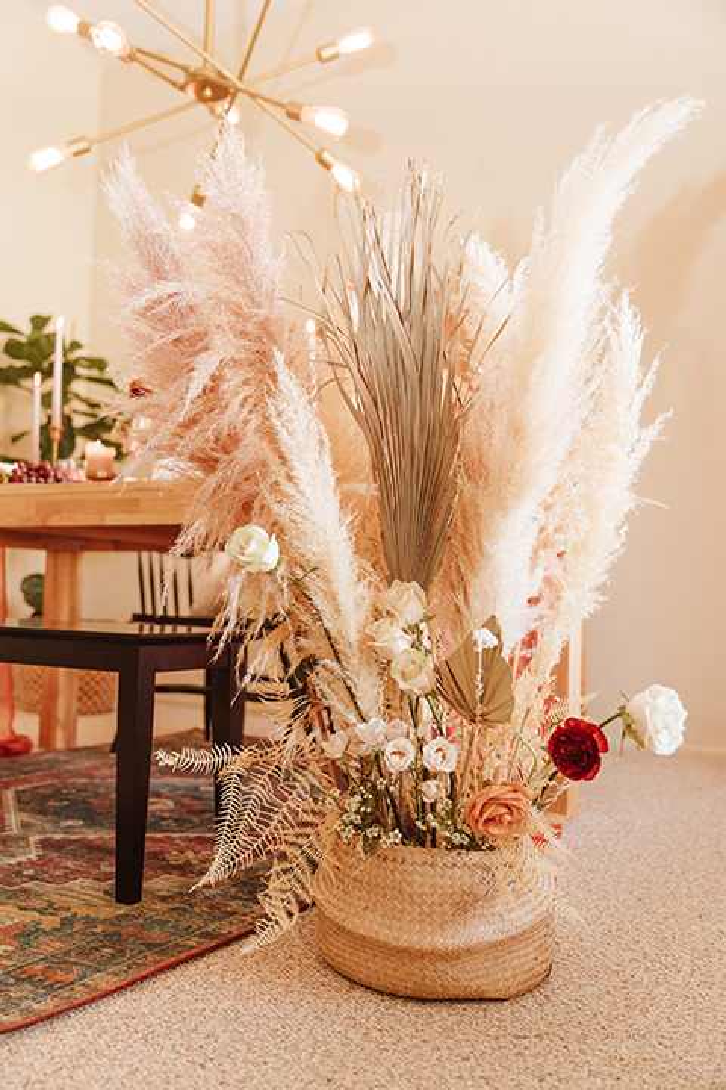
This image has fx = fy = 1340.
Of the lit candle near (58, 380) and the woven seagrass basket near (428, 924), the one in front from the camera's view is the woven seagrass basket.
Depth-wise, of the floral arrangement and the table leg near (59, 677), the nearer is the floral arrangement.
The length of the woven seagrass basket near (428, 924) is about 0.3 m.
